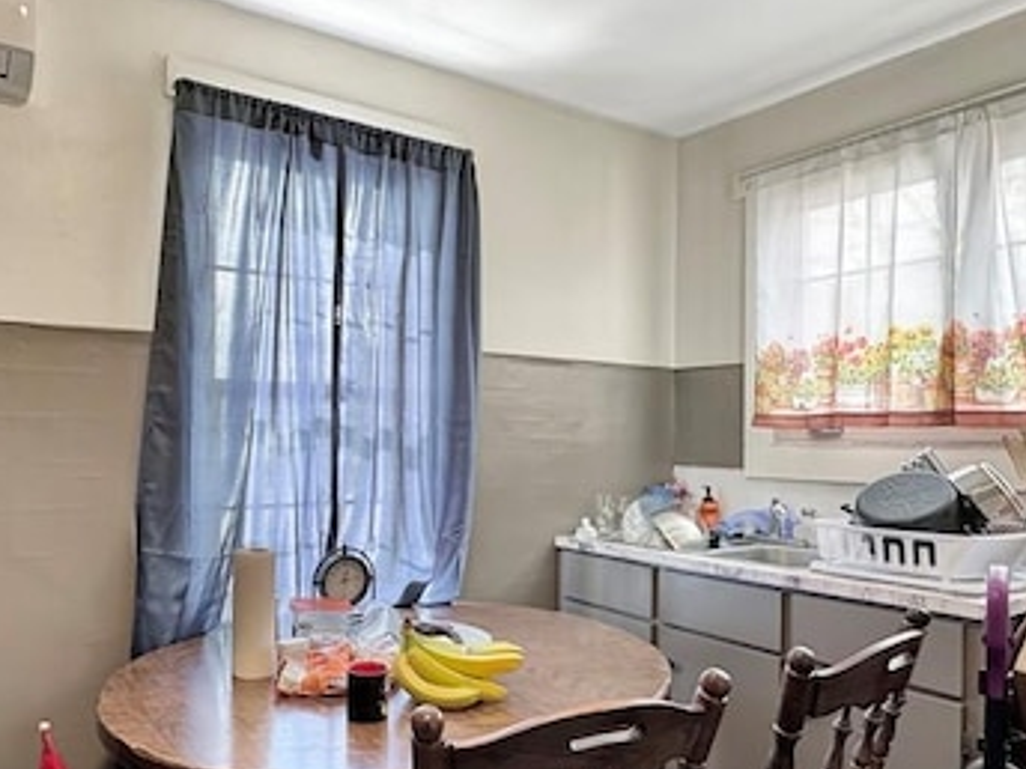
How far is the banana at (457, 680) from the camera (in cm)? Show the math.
Opposite edges: (398, 652), (503, 698)
Physical size ≈ 22.3 cm
Size in the image = sqrt((503 - 398)^2 + (698 - 652)^2) = 115 px
Focal length ≈ 850 px
Depth = focal length * physical size / size in the image = 850 * 22.3 / 115 = 164.8 cm
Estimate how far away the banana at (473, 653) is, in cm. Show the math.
Opposite edges: (407, 646), (523, 659)
Physical size ≈ 23.5 cm
Size in the image = sqrt((523 - 407)^2 + (659 - 646)^2) = 117 px
Depth = focal length * physical size / size in the image = 850 * 23.5 / 117 = 170.7 cm
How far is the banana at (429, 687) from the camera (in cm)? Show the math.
Opposite edges: (392, 662), (480, 704)
Physical size ≈ 18.5 cm
Size in the image = sqrt((480 - 392)^2 + (704 - 662)^2) = 98 px
Depth = focal length * physical size / size in the image = 850 * 18.5 / 98 = 160.5 cm
